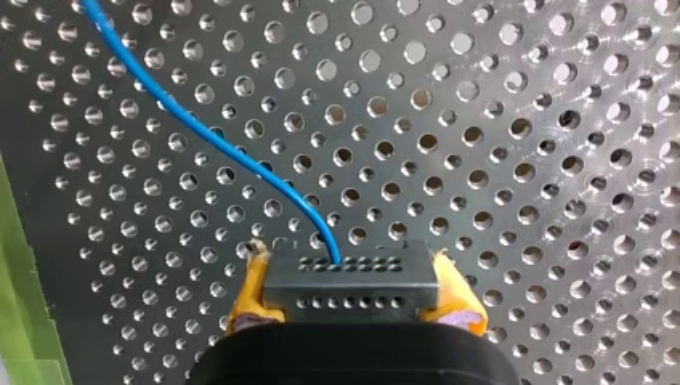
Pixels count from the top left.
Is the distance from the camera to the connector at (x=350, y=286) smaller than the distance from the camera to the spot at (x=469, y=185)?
yes

